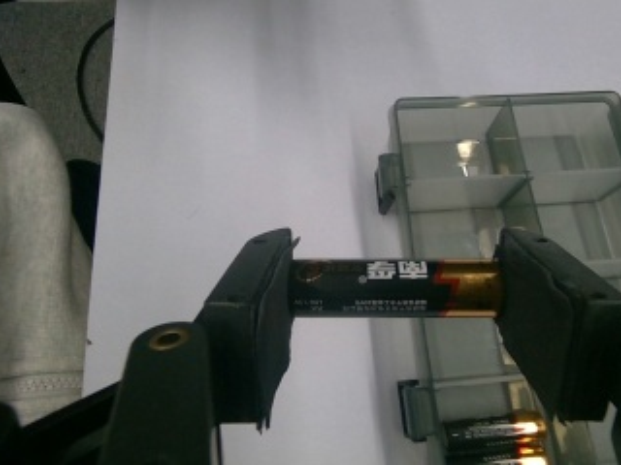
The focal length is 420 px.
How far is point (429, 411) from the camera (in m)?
0.181
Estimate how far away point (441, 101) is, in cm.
23.0
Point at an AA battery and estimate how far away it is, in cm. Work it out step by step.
Position in the image: (340, 287)
Edge pixels: (395, 260), (395, 316)
Span in pixels = 316 - 260 = 56 px
Physical span ≈ 1.2 cm
Distance = focal length · physical span / span in pixels = 420 · 1.2 / 56 = 9.0 cm
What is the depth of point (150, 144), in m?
0.258
